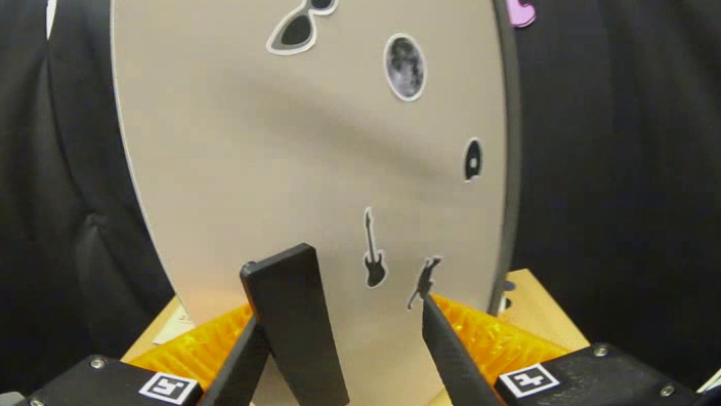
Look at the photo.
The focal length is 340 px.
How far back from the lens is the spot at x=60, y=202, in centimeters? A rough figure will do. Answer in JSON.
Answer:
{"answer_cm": 73}
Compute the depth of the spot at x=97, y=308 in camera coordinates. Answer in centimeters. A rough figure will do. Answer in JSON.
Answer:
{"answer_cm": 80}
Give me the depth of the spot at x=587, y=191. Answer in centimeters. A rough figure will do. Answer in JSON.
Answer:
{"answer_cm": 89}
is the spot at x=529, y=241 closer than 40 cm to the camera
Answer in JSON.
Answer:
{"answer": false}
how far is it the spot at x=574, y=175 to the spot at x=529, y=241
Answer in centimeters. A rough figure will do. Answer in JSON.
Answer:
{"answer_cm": 28}
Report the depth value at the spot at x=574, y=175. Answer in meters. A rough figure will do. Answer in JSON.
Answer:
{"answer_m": 0.89}
